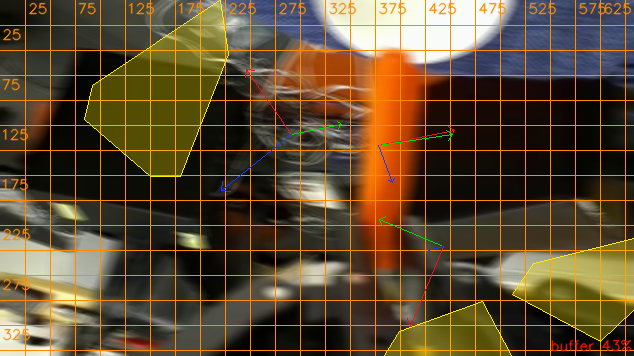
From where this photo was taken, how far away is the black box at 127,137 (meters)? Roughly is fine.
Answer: 1.6m
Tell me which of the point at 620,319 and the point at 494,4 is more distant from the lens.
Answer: The point at 494,4
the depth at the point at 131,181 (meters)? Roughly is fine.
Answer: 1.5m
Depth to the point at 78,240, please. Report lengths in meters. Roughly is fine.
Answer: 3.3m
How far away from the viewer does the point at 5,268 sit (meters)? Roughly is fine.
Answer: 3.3m
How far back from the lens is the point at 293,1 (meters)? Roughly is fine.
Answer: 0.4m
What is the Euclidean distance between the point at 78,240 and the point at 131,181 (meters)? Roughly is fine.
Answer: 2.1m
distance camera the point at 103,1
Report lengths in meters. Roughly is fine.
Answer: 1.5m
